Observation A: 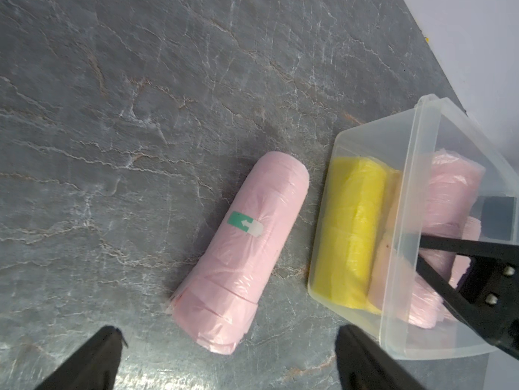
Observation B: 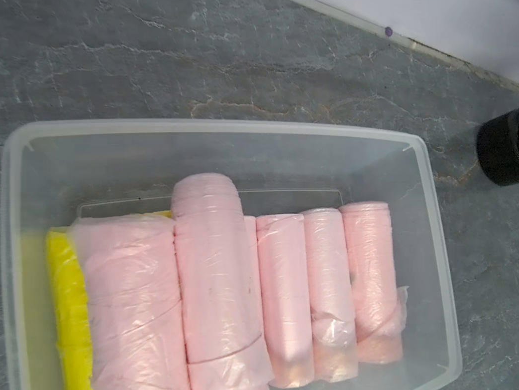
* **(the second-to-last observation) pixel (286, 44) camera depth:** 247 mm.
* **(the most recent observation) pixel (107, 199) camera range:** 272 mm.
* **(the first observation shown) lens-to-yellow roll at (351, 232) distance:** 246 mm.
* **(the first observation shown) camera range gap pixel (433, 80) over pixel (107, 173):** 286 mm.
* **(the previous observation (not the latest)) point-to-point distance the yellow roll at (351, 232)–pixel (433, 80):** 337 mm.
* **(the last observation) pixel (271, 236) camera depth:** 264 mm.
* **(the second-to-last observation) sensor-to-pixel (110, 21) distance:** 154 mm.
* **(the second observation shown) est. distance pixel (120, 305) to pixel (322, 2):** 383 mm.
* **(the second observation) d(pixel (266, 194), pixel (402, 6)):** 284 mm.
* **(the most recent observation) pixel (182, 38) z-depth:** 329 mm.
